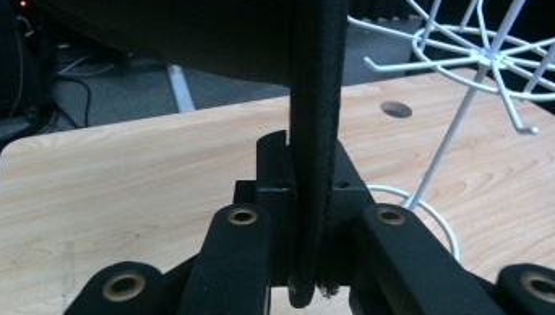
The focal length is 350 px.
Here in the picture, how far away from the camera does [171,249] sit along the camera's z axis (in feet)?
1.107

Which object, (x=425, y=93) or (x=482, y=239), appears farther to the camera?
(x=425, y=93)

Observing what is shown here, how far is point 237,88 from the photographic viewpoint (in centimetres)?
167.1

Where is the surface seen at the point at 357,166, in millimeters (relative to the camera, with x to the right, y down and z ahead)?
(102, 11, 453)

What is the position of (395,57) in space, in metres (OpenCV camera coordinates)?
(0.671, -0.571, 2.025)

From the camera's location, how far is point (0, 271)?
304 millimetres

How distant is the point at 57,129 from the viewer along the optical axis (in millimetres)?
1337

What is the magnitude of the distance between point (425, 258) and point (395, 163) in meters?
0.420

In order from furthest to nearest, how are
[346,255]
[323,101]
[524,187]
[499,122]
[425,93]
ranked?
[425,93]
[499,122]
[524,187]
[346,255]
[323,101]

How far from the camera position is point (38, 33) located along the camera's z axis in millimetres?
1435

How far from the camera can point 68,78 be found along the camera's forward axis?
5.152 ft

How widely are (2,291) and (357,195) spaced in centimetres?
34.5

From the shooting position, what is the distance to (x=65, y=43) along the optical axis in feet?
5.696

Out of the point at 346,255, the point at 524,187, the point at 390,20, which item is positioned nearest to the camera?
the point at 346,255

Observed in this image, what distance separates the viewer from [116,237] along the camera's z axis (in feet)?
1.118

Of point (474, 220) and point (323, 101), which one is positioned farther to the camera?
point (474, 220)

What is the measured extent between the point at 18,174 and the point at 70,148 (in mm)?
63

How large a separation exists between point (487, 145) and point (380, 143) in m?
0.157

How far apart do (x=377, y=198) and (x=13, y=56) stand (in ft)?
4.290

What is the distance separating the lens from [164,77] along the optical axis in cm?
170.4

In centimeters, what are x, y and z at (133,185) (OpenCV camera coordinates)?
(-16.3, 3.2, 39.3)

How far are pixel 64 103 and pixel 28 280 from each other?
141.6cm
